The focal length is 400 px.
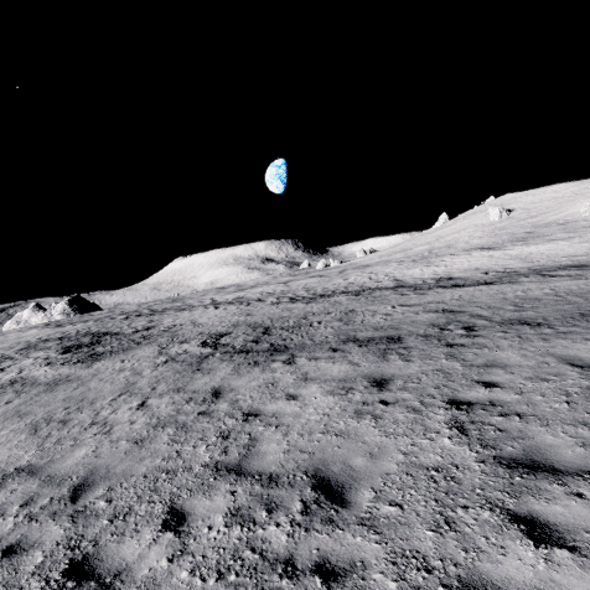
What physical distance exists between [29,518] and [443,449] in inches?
232

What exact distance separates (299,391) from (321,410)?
1555 mm

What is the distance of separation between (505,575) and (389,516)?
128 centimetres

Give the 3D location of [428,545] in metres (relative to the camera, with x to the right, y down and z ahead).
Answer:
(1.28, 2.41, 3.72)

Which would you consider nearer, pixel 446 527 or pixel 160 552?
pixel 446 527

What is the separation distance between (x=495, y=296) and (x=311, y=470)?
14.9 metres

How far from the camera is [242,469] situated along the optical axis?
6.04m

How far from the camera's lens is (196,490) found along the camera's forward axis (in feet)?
18.7

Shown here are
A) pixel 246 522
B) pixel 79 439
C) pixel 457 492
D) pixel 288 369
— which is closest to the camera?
pixel 457 492

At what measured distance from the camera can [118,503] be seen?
579cm

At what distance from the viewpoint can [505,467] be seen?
15.3ft

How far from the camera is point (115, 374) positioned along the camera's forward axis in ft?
50.5

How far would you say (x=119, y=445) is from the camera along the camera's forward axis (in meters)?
8.04

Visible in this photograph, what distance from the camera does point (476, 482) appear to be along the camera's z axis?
451 centimetres

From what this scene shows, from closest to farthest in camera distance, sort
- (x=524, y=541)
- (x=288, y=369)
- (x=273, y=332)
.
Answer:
(x=524, y=541) < (x=288, y=369) < (x=273, y=332)

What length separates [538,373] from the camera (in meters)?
7.44

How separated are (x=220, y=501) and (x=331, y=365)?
20.0ft

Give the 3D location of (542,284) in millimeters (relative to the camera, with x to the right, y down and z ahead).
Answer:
(12014, -486, 18354)

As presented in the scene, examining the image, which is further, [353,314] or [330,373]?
[353,314]

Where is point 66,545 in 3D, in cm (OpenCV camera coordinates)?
(-274, 304, 504)

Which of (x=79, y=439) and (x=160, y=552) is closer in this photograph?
(x=160, y=552)

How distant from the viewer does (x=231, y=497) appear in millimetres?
5316

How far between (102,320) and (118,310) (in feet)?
83.7
